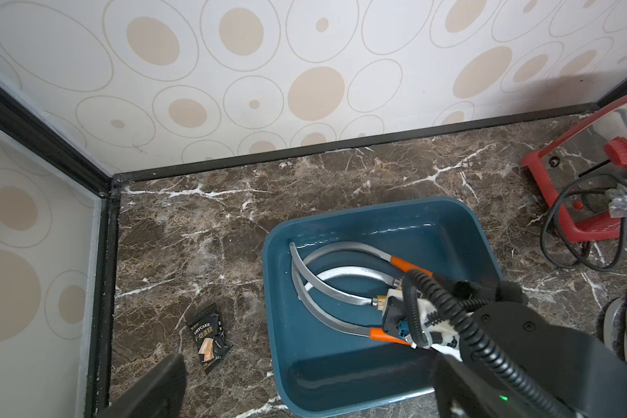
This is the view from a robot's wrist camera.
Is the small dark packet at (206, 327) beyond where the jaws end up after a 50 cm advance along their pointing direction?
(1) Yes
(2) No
(2) No
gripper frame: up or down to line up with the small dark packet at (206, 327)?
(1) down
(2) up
(1) down
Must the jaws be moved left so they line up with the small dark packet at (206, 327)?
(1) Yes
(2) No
(1) Yes
